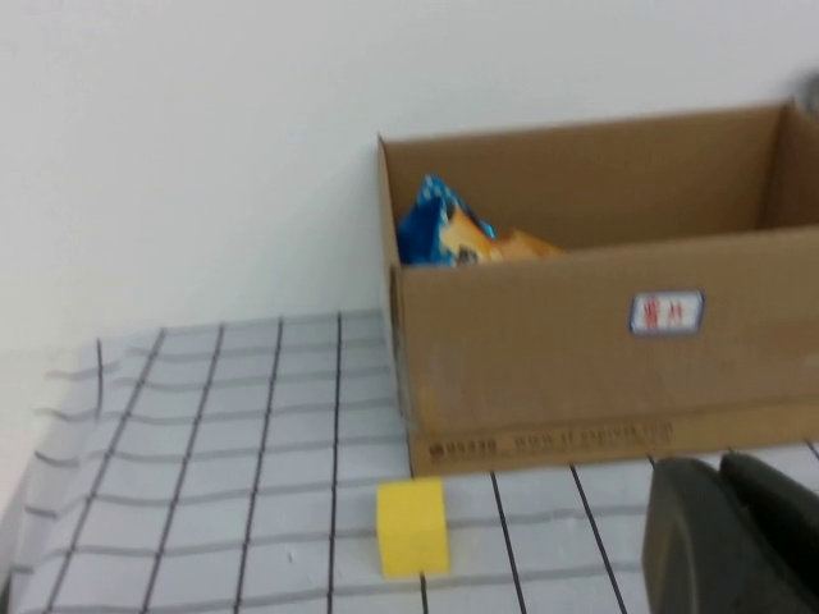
[request] open gripper how much for the yellow cube near (411, 514)?
[reply] 3.5 cm
[request] depth from camera for the yellow cube near (411, 514)
[reply] 40.8 cm
